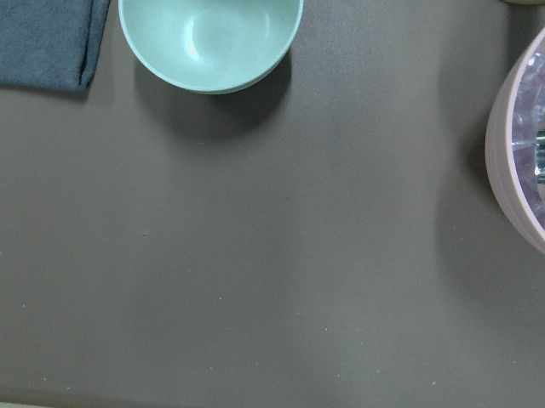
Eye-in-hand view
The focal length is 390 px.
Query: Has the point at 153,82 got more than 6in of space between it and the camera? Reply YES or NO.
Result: YES
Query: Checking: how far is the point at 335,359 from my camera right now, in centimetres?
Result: 32.8cm
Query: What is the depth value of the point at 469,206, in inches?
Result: 12.9in
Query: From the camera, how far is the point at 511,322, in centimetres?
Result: 32.2cm
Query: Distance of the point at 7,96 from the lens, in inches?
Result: 13.8in
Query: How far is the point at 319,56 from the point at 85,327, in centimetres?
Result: 30.8cm
